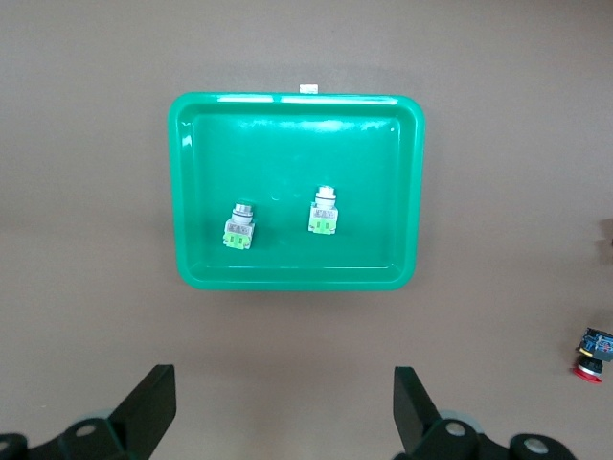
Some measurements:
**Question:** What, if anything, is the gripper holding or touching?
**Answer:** Nothing.

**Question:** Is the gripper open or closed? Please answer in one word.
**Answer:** Open.

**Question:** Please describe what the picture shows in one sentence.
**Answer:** The picture shows an overhead view of a green tray on a plain greyish-beige surface, containing two small white and light-green components, with two black gripper fingers at the bottom edge and a dark object with a red base at the right edge.

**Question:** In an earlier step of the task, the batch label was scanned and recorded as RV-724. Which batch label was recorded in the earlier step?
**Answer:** The recorded batch label was RV-724.

**Question:** For this image, determine the depth of the spot at (253, 314). I need it in metres.
**Answer:** 0.562

**Question:** Need depth of the spot at (502, 377) from the camera. I need it in metres.
**Answer:** 0.597

**Question:** Depth ordering question: the tray at (296, 97) in front of the spot at (262, 362) relative to the camera? (yes/no)
**Answer:** Yes

**Question:** How far into the scene is the spot at (150, 446), counting from the camera in metres?
**Answer:** 0.129

